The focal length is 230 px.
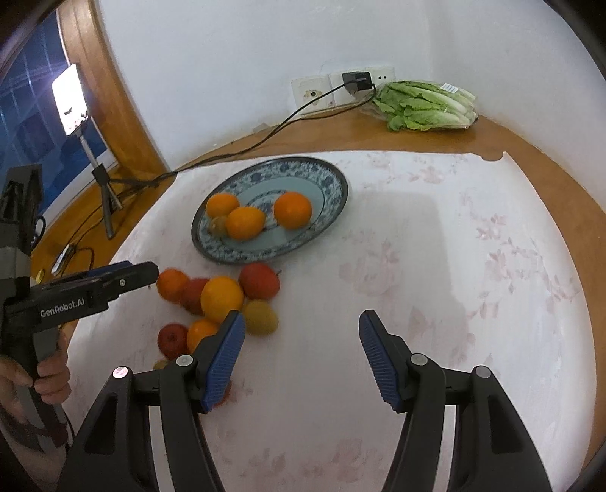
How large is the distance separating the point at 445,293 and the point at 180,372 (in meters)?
0.171

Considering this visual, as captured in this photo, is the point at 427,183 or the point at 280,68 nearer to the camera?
the point at 427,183

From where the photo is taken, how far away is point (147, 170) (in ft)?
1.373

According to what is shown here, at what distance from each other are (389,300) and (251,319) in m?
0.098

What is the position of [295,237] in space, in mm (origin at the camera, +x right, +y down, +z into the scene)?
(-9, -15, 212)

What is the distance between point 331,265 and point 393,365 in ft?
0.404

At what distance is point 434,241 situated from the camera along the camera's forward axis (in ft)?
0.594

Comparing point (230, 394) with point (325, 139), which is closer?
point (230, 394)

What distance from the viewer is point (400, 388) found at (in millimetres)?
63

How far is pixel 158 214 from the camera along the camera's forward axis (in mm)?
322

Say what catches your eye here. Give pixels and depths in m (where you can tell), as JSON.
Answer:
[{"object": "blue-and-white plate", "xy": [333, 178], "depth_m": 0.247}, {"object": "lit phone", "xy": [70, 98]}]

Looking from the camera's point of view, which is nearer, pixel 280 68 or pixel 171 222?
pixel 171 222

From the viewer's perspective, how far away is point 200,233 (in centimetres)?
23.6

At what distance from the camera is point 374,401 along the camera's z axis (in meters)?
0.119

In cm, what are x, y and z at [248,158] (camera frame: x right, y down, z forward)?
(-10.1, -16.7, 37.8)

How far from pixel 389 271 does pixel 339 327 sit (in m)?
0.059

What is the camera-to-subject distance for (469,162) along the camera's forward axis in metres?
0.242

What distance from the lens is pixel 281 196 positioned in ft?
0.681
